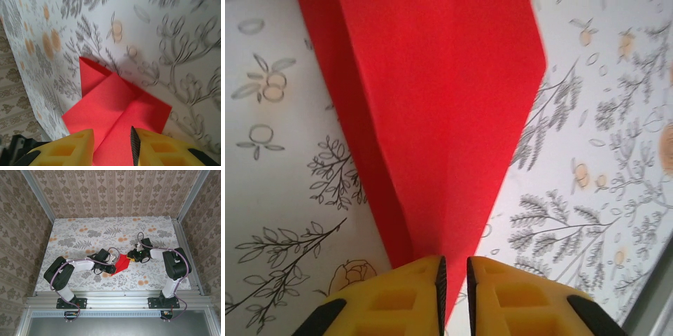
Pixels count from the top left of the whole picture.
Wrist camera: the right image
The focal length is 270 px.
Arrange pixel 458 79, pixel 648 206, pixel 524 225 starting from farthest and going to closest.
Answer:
1. pixel 648 206
2. pixel 524 225
3. pixel 458 79

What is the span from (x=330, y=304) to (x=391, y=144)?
2.11 inches

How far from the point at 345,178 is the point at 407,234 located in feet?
0.102

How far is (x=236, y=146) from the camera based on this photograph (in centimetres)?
7.7

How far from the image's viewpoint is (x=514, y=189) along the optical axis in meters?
0.128

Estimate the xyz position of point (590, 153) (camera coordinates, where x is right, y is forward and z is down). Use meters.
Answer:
(0.080, 0.155, -0.009)

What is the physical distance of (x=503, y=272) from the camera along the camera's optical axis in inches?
2.95

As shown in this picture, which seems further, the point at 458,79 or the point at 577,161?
the point at 577,161

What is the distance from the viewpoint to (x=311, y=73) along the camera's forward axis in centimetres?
8.6

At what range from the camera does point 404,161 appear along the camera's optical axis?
0.100m

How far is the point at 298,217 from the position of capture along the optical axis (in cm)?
8.6

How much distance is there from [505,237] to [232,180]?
105 millimetres

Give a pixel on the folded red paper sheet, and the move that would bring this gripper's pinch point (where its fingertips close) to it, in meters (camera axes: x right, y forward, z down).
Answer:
[442,126], offset (-0.005, 0.013, -0.051)

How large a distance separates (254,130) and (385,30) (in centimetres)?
5.3

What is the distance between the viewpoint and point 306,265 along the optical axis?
8.7 centimetres

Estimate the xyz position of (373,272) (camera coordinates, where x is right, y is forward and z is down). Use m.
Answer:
(-0.028, 0.098, 0.037)

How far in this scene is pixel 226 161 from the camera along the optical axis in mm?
76

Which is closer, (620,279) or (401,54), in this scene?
(401,54)
